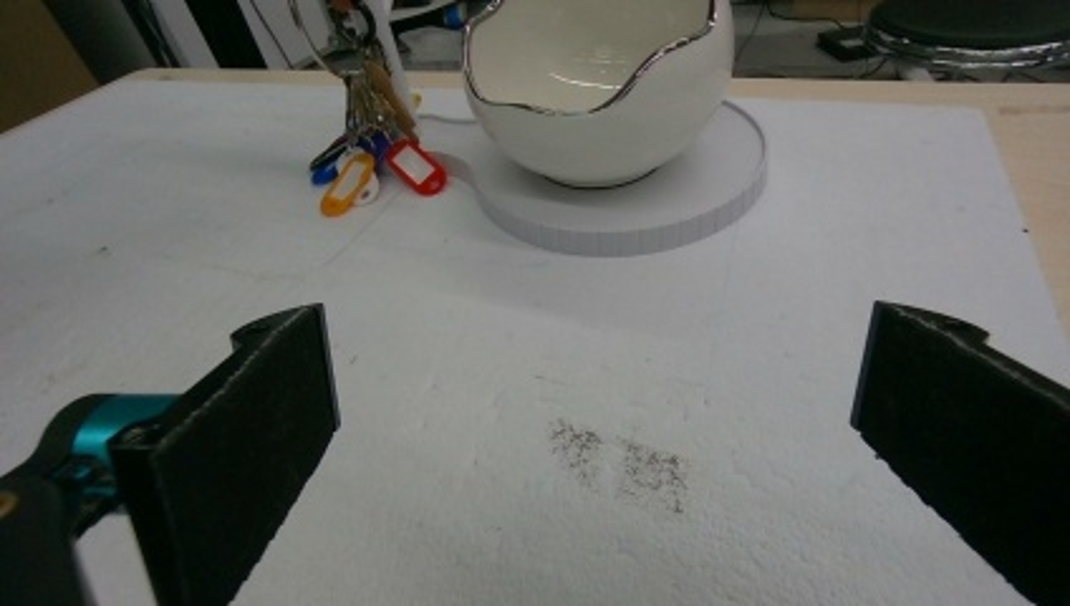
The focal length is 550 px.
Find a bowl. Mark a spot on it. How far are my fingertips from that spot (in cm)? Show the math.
Where the fingertips would meet: pixel (578, 334), depth ≈ 11.2 cm
Bowl: pixel (594, 87), depth ≈ 32.2 cm
Ahead = object depth − fingertip depth = 32.2 − 11.2 = 21.0 cm
Right of the fingertips ≈ 2.6 cm
Down from the fingertips ≈ -13.3 cm
Distance = √(ahead² + right² + down²) = √(21.0² + 2.6² + (-13.3)²) = 25.0 cm
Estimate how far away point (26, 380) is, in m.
0.26
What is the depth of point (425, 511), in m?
0.19
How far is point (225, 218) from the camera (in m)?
0.35
